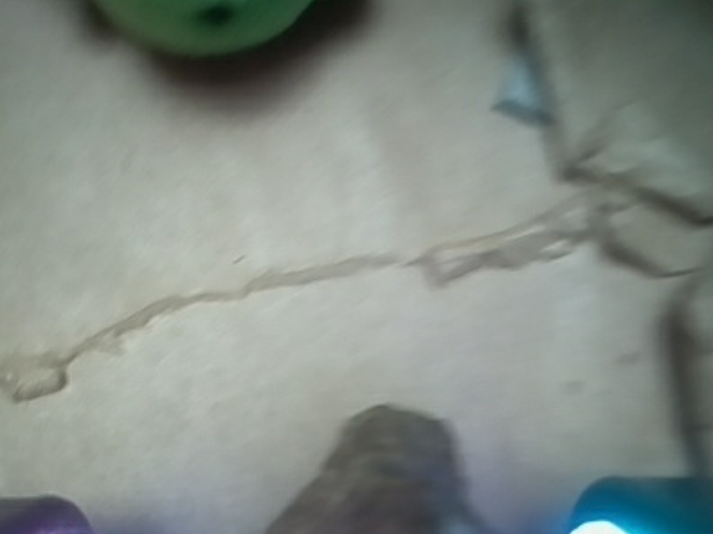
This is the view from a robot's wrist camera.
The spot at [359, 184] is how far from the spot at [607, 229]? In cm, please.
3.5 cm

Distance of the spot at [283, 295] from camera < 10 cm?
Yep

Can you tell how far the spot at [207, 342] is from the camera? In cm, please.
8.0 cm

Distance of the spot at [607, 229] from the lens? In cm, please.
8.6 cm

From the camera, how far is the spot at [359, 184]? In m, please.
0.088 m

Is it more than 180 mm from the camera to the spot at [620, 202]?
Nope

